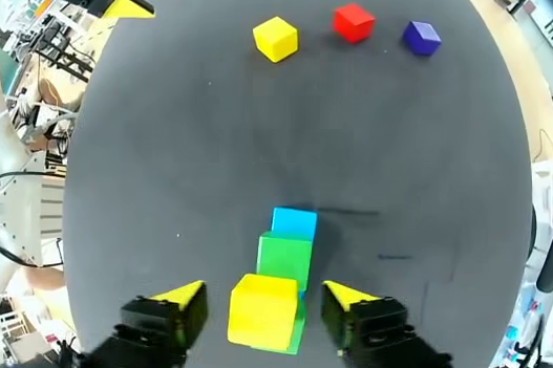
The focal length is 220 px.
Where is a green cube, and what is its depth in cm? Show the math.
Location: (284, 254)
Endpoints: (257, 257), (309, 264)
Size in the image = sqrt((309 - 257)^2 + (264 - 257)^2) = 52 px
True size ≈ 3.0 cm
Depth = focal length * true size / size in the image = 220 * 3.0 / 52 = 12.7 cm
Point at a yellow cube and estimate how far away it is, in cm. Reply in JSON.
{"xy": [276, 37], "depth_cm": 15.2}
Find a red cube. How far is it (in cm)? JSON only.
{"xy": [353, 23], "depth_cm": 14.6}
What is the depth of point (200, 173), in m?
0.19
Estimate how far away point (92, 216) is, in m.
0.21
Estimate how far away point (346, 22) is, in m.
0.15
